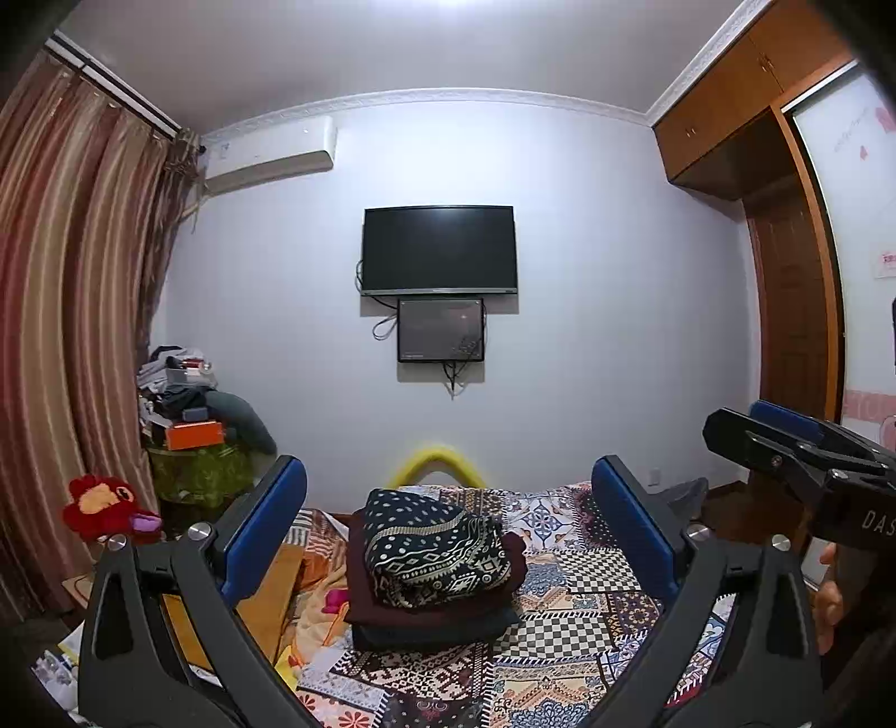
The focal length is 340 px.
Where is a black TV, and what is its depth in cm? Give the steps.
Location: (446, 248)
Edges: (362, 251), (515, 248)
Size in the image = √((515 - 362)² + (251 - 248)²) = 153 px
Actual size ≈ 73.5 cm
Distance from the camera = focal length · actual size / size in the image = 340 · 73.5 / 153 = 163.3 cm
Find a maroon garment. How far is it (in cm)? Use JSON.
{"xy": [365, 610], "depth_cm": 34.5}
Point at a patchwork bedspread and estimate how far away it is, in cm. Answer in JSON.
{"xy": [586, 615], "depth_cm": 45.9}
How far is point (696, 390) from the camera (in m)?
1.686
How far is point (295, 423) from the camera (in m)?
1.634
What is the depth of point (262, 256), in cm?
161.6
